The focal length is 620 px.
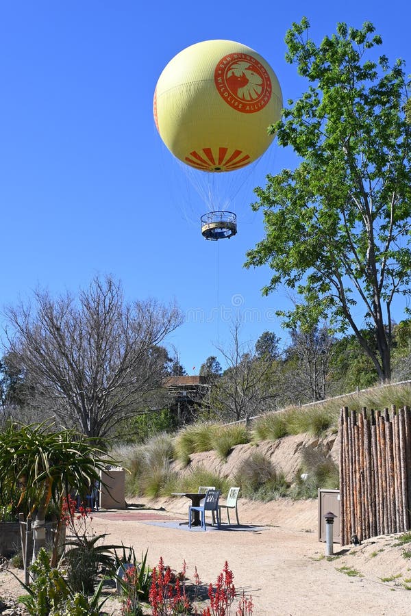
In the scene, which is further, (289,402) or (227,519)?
(289,402)

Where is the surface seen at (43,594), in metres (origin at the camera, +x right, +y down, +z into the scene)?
(-1.42, 2.51, 5.46)

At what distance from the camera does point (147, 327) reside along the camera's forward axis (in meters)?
29.1

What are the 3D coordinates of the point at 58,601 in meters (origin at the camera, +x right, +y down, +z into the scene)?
(-1.29, 2.58, 5.45)

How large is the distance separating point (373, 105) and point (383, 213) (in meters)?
3.62

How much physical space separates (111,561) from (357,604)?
291cm

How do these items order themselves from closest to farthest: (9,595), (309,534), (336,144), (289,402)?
(9,595) < (309,534) < (336,144) < (289,402)

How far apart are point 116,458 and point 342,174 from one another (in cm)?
1513

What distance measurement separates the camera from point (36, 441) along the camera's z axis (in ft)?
22.8

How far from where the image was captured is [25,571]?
7.32 meters

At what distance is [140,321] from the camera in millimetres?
29188

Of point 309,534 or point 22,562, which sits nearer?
point 22,562

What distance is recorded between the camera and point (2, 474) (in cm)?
686

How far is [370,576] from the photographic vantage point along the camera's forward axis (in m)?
8.29

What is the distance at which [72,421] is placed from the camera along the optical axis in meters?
29.1

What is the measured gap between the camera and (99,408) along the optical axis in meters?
27.7

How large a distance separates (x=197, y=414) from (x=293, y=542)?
28.4 meters

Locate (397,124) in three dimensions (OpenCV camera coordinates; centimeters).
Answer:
(634, -607, 2056)

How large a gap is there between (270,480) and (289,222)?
8798mm

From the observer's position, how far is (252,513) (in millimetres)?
17453

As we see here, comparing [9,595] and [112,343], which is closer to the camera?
[9,595]

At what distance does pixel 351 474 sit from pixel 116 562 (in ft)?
15.3

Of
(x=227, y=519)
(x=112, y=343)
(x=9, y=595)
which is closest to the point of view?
(x=9, y=595)
